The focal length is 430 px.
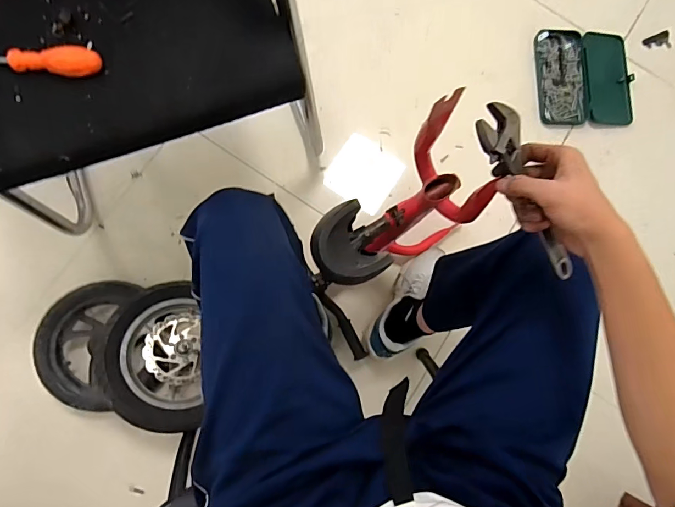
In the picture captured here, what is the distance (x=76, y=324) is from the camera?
0.94 metres

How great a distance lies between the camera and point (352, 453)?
1.445 feet

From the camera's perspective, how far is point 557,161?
40.4 cm

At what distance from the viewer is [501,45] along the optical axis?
1.06 meters

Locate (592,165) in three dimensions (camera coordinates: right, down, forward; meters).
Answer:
(0.652, -0.225, 1.072)

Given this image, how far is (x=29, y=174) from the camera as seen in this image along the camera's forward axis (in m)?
0.57

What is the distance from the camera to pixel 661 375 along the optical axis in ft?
1.10

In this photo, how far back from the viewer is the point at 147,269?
1013mm

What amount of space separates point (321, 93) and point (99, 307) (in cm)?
69.3

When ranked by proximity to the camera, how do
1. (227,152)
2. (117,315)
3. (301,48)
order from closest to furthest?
(301,48) < (117,315) < (227,152)

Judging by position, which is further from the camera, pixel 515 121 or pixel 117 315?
pixel 117 315

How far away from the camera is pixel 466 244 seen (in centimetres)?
98.8

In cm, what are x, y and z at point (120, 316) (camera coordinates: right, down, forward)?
(-41.6, 12.1, 86.3)

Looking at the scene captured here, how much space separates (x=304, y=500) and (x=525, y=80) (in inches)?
41.31

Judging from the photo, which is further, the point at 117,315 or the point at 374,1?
the point at 374,1

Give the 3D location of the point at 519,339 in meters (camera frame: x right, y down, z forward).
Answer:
(0.220, 0.103, 0.510)

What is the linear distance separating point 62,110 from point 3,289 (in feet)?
1.86

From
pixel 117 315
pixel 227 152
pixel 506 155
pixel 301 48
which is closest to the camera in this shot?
pixel 506 155

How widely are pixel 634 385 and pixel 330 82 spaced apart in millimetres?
918

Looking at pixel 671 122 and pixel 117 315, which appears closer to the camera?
pixel 117 315

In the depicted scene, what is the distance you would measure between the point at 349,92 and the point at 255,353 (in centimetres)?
78.6

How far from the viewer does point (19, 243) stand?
0.94m

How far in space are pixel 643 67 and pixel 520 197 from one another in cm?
98.8
